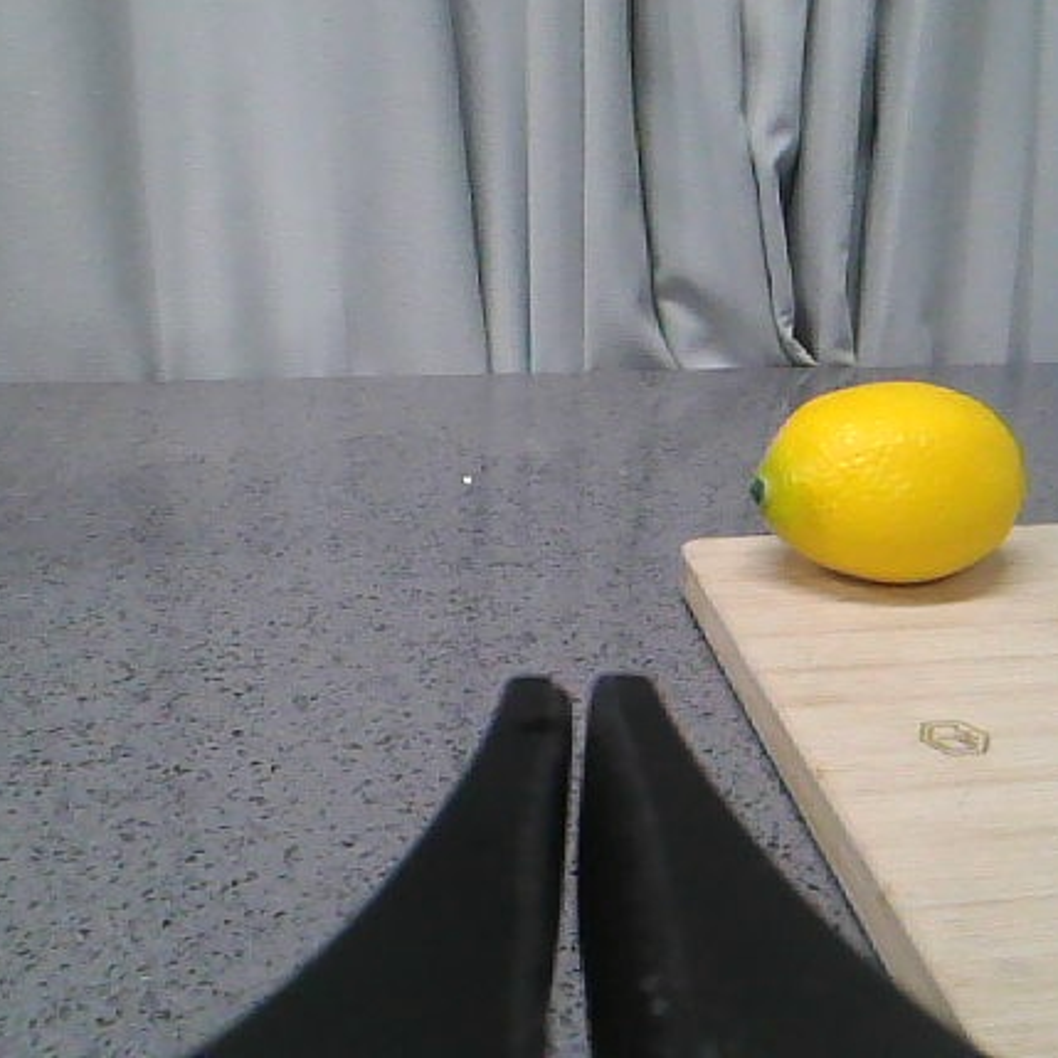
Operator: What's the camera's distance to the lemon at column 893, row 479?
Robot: Estimated at 36.7 cm.
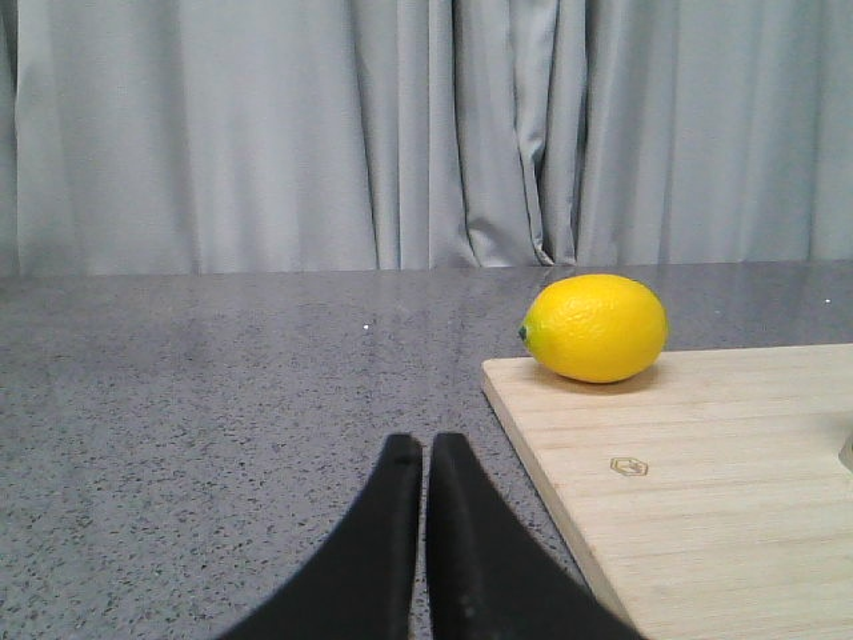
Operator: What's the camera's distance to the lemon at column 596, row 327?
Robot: Estimated at 36.7 cm.
